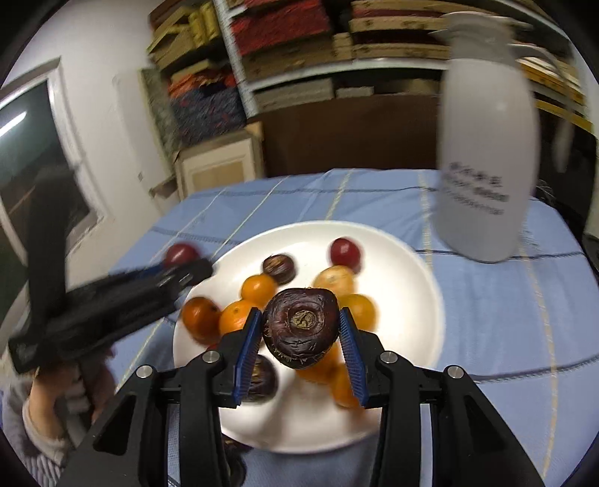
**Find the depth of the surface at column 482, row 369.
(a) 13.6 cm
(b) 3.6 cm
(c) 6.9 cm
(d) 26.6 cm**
(a)

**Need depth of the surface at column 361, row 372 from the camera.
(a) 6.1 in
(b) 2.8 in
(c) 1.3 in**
(b)

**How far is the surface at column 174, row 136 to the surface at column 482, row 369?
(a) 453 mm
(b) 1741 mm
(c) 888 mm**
(b)

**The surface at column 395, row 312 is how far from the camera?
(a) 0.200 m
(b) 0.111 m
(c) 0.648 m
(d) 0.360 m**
(a)

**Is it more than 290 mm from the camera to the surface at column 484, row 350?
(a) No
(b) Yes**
(a)

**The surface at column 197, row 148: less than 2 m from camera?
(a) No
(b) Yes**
(b)

